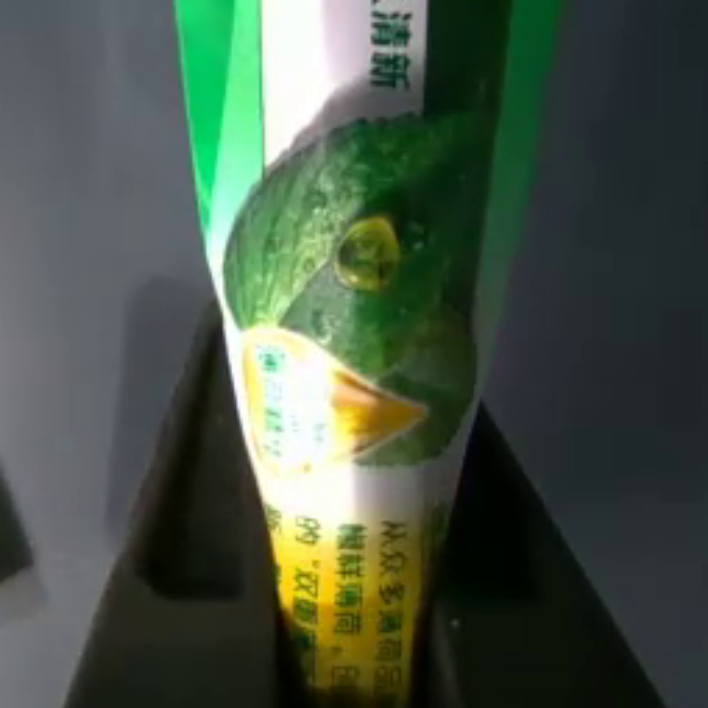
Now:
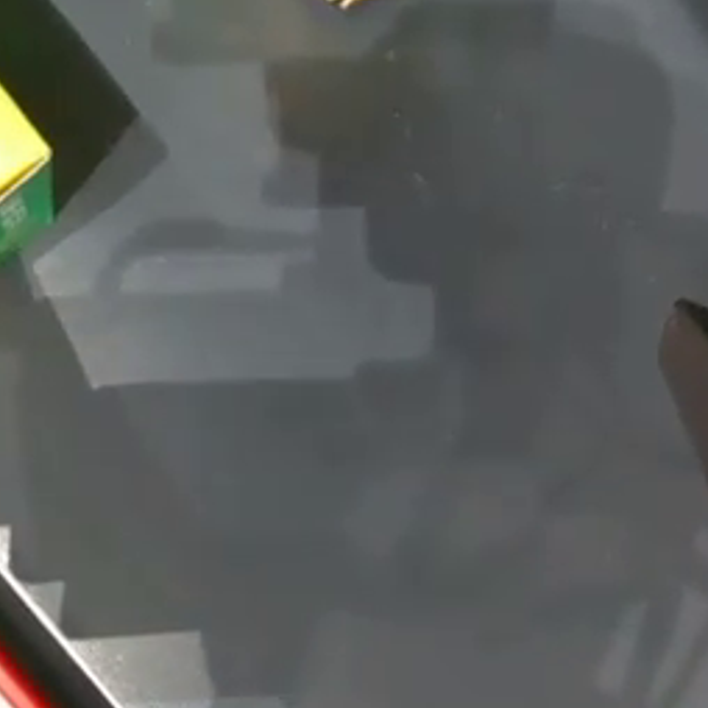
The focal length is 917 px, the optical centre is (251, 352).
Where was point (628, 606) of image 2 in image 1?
out of view
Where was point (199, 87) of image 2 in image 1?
[93, 553]
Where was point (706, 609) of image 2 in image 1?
out of view
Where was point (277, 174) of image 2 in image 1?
hidden
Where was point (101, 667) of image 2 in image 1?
out of view
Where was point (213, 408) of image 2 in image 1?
out of view
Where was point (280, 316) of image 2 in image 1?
out of view
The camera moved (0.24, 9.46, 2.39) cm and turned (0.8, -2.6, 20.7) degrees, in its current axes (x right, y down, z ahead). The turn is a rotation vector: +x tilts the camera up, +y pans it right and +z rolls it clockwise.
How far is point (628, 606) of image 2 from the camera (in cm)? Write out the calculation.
In image 1: out of view, so can't triangulate
Depth: about 17.7 cm
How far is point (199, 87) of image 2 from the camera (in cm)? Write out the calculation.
In image 1: (93, 553)
Lens distortion: small
With the camera's turn undone = (93, 553) rotated by (-0.8, 2.6, -20.7) degrees = (217, 601)
Disparity in y = 601 - 87 = 514 px
Pixels from centre = 601 - 352 = 249 px
Depth = (focal length * move down - pixels from centre * move ahead) / disparity = (917 * 9.46 - 249 * 2.39) / 514 = (8674.82 - 595.11) / 514 = 8079.71 / 514 = 15.7 cm
